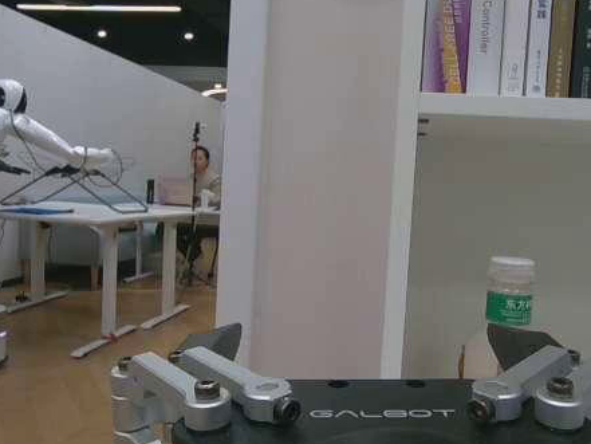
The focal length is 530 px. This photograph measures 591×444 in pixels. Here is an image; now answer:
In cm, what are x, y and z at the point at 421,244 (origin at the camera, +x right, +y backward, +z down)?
(16.6, -68.6, 3.0)

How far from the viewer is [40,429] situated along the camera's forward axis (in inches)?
83.17

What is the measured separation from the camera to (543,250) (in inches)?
25.68

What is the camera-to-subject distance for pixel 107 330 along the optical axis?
3.163m

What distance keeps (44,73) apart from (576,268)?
4.792 meters

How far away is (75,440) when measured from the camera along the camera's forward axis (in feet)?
6.675

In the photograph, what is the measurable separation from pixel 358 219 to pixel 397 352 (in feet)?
0.918

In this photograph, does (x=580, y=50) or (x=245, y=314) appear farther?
(x=245, y=314)

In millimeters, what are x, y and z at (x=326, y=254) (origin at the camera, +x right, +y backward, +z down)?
(43, -729, 44)

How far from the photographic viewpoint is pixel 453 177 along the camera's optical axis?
0.670 m

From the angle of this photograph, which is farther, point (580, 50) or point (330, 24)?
point (330, 24)

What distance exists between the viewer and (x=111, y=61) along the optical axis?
5.384m

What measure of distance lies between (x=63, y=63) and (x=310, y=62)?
15.358ft

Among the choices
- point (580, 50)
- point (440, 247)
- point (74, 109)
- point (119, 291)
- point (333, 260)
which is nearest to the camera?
point (580, 50)

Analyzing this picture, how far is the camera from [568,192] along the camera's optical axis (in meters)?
0.640

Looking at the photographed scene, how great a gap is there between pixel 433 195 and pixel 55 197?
12.124ft

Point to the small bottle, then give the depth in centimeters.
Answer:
[509, 303], 45.4 centimeters

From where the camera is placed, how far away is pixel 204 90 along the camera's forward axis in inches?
268.94
